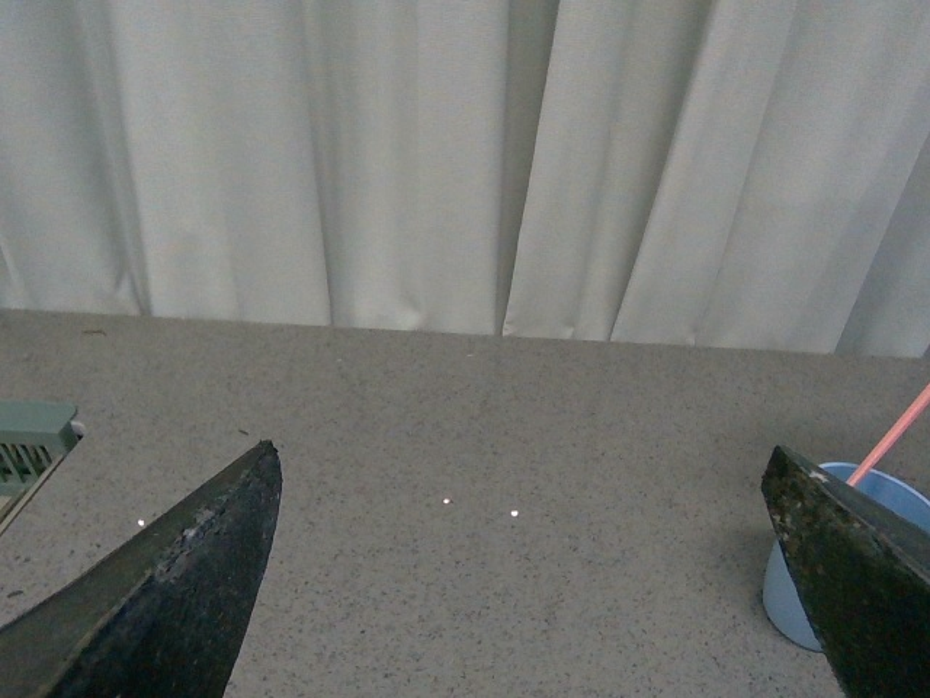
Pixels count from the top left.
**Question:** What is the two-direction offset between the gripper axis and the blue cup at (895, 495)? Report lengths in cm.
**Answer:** right: 25.4 cm, down: 18.1 cm

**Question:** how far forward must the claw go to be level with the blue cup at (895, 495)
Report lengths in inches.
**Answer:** about 7.2 in

